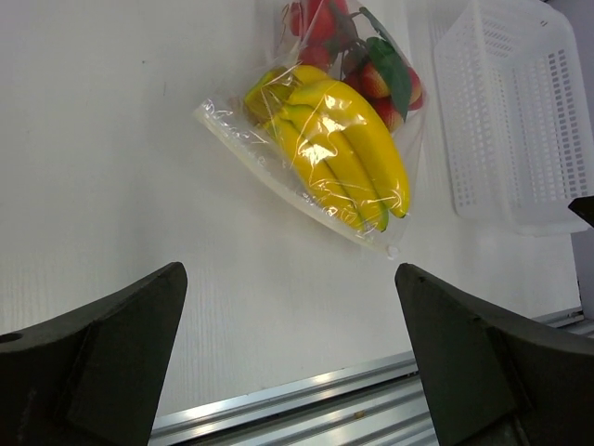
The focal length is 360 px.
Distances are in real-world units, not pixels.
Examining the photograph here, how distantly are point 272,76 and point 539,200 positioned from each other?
55.2cm

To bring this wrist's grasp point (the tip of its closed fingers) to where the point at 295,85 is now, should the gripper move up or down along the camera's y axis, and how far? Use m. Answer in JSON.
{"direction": "up", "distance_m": 0.143}

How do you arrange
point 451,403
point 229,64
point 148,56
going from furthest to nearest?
point 229,64, point 148,56, point 451,403

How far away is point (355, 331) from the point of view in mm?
442

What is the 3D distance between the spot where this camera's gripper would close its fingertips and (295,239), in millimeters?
267

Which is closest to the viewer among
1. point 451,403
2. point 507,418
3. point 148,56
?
point 507,418

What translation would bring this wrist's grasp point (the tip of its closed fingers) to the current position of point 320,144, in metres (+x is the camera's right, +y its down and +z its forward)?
(0.023, -0.095, 0.186)

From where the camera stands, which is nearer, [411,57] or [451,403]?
[451,403]

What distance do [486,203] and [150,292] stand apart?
1.557 ft

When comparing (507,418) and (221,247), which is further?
(221,247)

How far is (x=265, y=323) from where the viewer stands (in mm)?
387

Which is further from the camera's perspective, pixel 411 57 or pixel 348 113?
pixel 411 57

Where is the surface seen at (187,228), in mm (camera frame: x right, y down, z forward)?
(-110, 2, 359)

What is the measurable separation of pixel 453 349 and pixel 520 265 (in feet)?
2.06

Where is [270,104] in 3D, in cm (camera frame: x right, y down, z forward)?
(-2.4, -10.5, 31.0)

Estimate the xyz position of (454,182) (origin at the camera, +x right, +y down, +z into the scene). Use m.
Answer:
(0.238, -0.067, 0.551)

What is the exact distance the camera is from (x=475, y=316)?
0.09m

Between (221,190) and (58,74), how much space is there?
0.17m

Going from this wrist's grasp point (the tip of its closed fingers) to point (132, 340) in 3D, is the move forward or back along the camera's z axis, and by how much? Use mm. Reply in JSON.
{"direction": "back", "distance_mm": 48}

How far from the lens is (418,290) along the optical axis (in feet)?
0.42

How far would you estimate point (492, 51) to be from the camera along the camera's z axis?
24.29 inches

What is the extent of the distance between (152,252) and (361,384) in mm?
289

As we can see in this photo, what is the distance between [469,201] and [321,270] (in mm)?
254

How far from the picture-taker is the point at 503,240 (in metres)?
0.61

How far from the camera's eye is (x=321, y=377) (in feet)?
1.35

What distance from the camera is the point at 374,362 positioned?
0.45 m

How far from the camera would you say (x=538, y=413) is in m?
0.07
